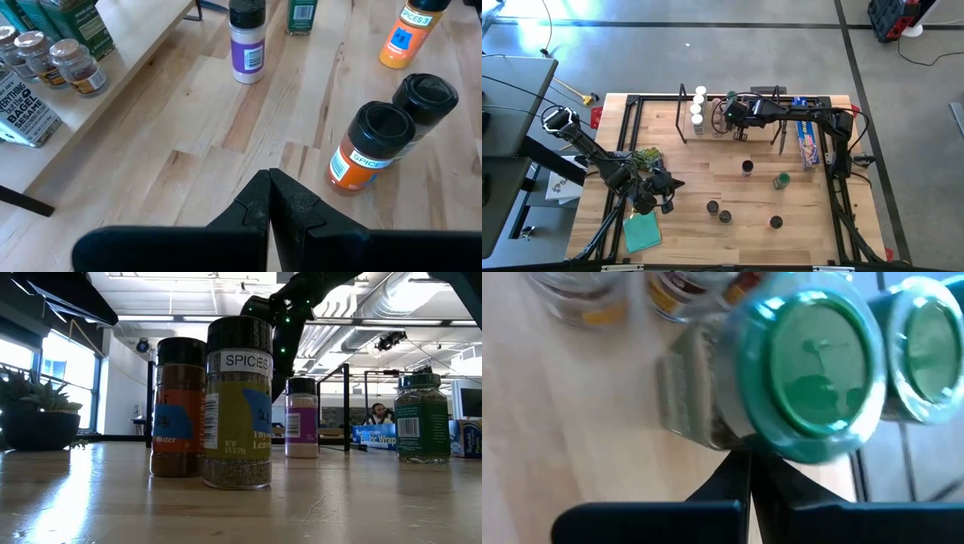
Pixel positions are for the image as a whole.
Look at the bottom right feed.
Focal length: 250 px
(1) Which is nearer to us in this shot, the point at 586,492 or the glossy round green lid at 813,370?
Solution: glossy round green lid at 813,370
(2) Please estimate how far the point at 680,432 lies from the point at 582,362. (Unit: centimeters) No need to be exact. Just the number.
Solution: 6
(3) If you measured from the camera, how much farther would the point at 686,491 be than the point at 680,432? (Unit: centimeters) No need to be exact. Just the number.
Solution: 2
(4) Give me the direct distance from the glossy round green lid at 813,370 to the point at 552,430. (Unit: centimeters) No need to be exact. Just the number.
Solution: 17
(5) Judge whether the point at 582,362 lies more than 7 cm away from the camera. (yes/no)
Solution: yes
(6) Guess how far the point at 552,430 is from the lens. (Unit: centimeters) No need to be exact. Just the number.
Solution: 16
